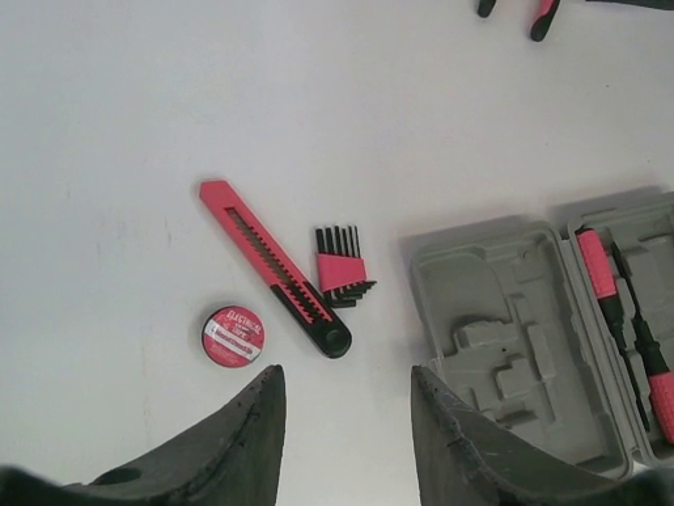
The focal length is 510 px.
Operator: After a pan to centre the round red disc that stops halfway, on which side of centre does the round red disc remain, left or right?
Robot: left
Operator: If grasping right here misses the round red disc, should the retry be further to the right or left in the camera view?
Robot: left
